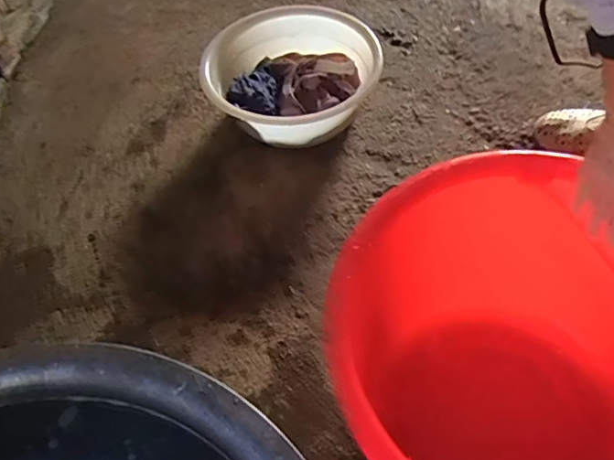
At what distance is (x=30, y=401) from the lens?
1.820ft

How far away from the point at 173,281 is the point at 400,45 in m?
0.63

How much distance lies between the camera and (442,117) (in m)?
0.91

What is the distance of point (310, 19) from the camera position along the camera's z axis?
97.1 centimetres

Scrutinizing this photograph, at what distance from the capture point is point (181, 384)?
0.51 meters

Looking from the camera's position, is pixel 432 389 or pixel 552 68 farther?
pixel 552 68

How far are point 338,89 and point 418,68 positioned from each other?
194mm

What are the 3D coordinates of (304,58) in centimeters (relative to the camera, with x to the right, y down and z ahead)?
(-0.2, -31.4, 97.3)

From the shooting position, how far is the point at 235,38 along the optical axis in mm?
939

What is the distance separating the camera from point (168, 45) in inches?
42.64

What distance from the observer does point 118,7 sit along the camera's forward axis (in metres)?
1.17

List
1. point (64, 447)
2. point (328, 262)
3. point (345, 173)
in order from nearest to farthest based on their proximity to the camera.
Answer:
point (64, 447) < point (328, 262) < point (345, 173)

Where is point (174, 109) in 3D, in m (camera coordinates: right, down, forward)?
(-0.236, -0.219, 0.987)

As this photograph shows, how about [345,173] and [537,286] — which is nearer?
[537,286]

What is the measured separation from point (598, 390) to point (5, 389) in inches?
24.61

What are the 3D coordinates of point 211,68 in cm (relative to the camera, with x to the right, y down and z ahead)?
(-14.9, -26.0, 87.0)

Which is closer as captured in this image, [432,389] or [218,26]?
[432,389]

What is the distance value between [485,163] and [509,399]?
0.30m

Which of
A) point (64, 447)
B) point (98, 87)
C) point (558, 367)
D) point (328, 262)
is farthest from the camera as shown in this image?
point (98, 87)

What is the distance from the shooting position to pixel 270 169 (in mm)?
864

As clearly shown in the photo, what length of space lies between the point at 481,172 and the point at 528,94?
0.53 meters

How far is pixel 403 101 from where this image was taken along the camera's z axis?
36.89 inches

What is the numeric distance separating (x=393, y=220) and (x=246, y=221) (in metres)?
0.39
